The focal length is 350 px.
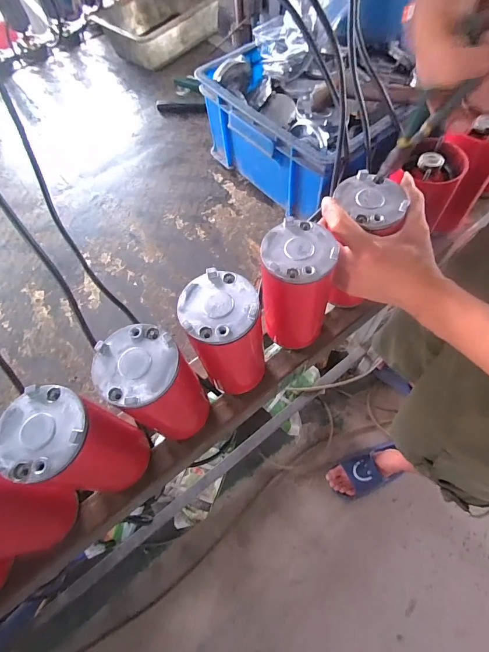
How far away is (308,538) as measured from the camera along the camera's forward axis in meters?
1.08

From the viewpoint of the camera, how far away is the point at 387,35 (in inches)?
21.94

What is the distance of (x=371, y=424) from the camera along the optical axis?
118.3 centimetres

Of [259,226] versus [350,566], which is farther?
[350,566]

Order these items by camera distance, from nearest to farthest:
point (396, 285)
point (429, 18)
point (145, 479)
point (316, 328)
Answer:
point (429, 18) < point (396, 285) < point (145, 479) < point (316, 328)

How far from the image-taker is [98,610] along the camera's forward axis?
1.03m

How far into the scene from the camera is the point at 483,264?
475 millimetres

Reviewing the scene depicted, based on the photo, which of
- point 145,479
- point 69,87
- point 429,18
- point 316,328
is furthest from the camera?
point 69,87

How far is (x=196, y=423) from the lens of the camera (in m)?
0.43

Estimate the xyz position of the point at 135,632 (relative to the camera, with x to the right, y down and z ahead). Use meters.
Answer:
(-0.326, 0.920, 1.035)

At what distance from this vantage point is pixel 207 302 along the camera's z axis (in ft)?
1.05

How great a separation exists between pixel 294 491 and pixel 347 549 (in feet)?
0.76

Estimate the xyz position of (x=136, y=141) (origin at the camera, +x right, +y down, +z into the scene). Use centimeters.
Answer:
(-22.2, -37.8, 70.9)

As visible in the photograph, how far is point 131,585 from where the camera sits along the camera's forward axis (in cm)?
106.8

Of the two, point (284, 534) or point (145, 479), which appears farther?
point (284, 534)

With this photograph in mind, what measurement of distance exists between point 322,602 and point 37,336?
43.29 inches

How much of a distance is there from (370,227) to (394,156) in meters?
0.07

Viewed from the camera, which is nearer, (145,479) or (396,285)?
(396,285)

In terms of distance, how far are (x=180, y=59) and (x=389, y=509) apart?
1395 millimetres

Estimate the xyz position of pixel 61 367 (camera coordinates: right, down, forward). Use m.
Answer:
(-0.261, 0.059, 0.493)

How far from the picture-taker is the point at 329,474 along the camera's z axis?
3.638 feet

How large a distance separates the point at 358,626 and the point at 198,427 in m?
1.00

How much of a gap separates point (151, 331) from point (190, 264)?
26.6cm
